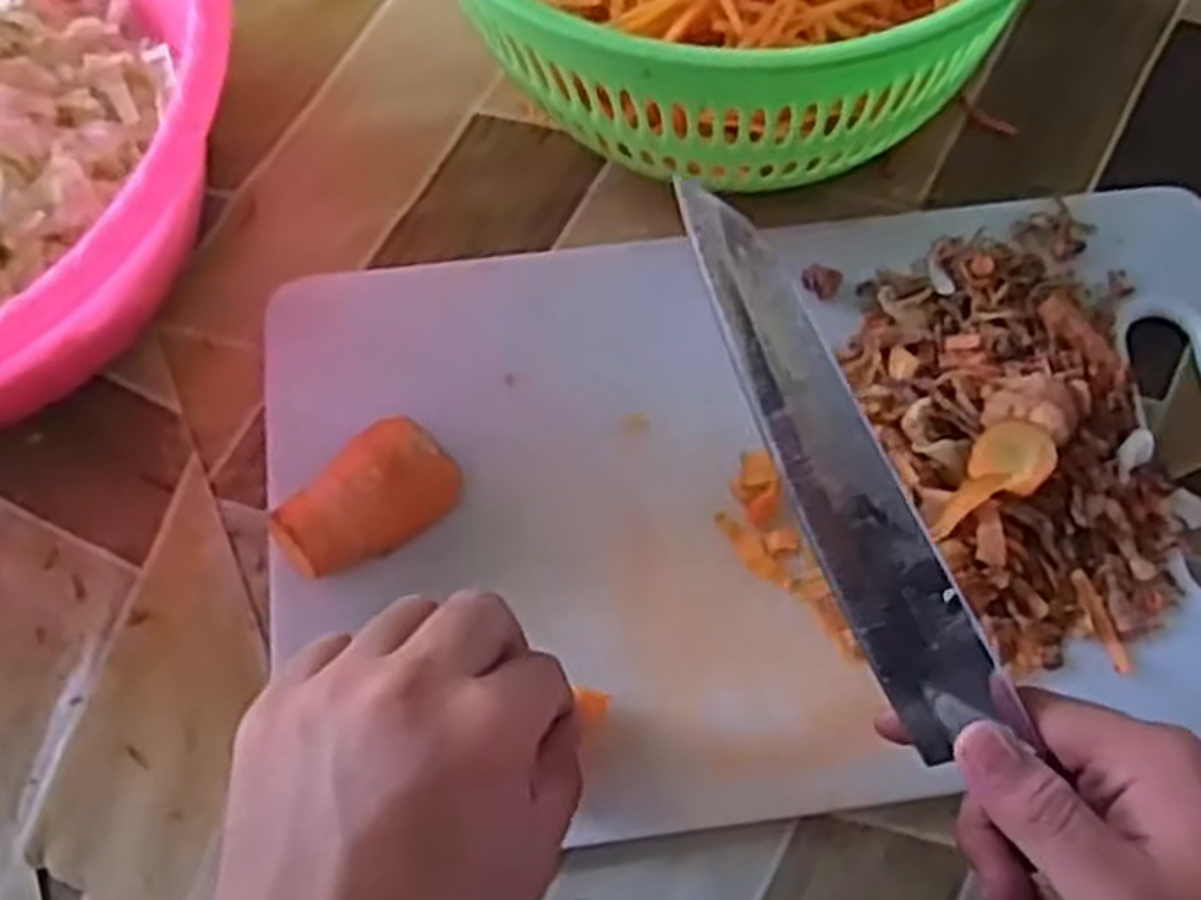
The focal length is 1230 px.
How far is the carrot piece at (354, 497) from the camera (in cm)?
37.9
